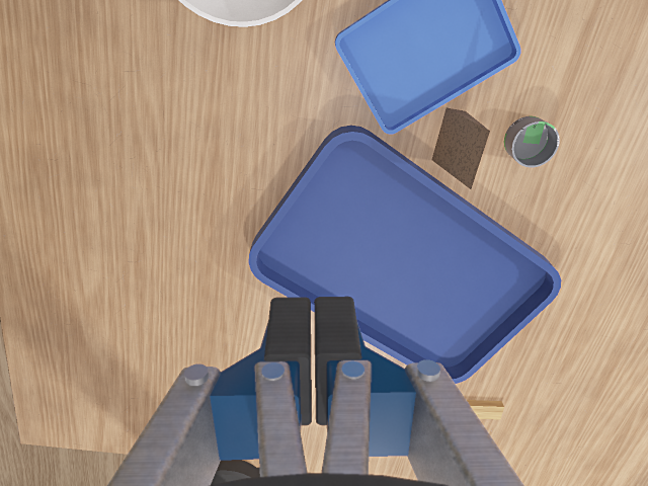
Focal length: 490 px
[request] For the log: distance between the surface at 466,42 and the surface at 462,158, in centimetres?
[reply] Approximately 8.5 centimetres.
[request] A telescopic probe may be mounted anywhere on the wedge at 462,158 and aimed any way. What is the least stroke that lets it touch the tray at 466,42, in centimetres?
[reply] Approximately 0.7 centimetres.
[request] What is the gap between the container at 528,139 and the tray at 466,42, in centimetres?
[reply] Approximately 4.6 centimetres.
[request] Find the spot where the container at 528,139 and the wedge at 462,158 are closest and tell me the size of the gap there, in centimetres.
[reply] Approximately 3.7 centimetres.
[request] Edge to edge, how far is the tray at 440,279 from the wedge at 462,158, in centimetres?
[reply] Approximately 1.0 centimetres.
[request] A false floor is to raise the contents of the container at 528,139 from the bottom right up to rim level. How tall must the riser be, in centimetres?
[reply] Approximately 1.7 centimetres.
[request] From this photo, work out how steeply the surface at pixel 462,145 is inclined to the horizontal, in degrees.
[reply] Approximately 76°.
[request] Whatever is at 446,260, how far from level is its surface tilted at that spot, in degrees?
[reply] Approximately 0°.
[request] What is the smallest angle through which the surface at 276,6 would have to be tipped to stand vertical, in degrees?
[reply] Approximately 27°.
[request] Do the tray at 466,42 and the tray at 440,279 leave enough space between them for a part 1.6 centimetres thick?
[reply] Nope.
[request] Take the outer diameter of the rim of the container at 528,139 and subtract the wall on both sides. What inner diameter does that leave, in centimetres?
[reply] Approximately 3.3 centimetres.
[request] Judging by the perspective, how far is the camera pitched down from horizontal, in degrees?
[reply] Approximately 63°.
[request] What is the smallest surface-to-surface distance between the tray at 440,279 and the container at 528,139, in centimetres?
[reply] Approximately 5.0 centimetres.
